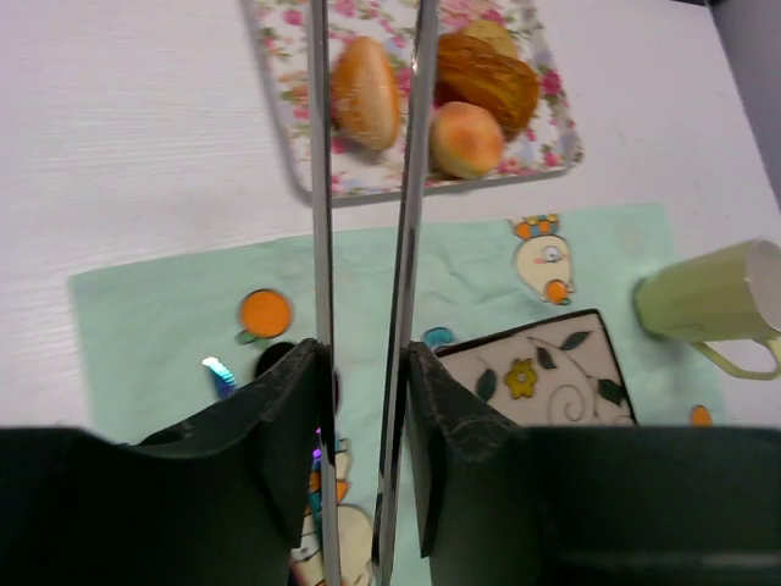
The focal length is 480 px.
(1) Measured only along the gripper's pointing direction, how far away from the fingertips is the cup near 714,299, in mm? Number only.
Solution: 174
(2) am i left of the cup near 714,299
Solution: Yep.
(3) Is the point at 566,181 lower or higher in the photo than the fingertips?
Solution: Higher.
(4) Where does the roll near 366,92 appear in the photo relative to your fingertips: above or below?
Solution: Above.
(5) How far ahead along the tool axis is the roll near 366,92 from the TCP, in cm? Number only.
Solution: 23.9
